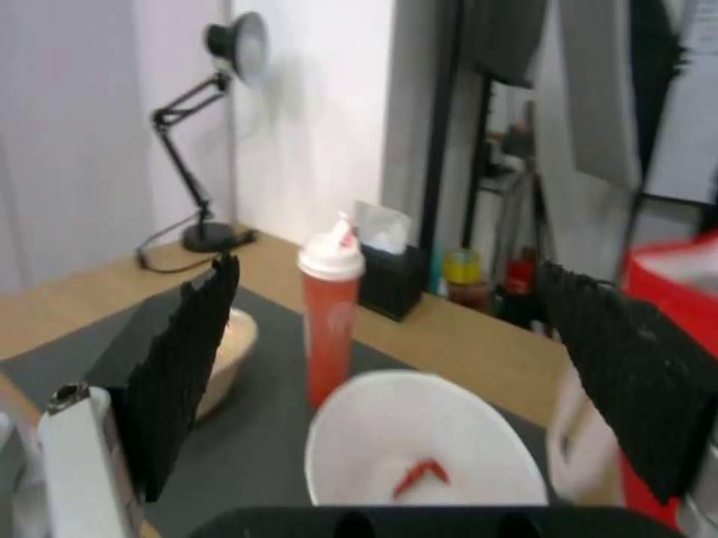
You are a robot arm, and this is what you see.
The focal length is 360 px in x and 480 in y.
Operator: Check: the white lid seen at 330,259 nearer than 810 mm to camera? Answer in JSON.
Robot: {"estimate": true}
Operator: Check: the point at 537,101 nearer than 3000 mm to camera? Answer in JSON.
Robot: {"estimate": true}
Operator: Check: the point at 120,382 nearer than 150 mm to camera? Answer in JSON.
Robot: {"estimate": true}
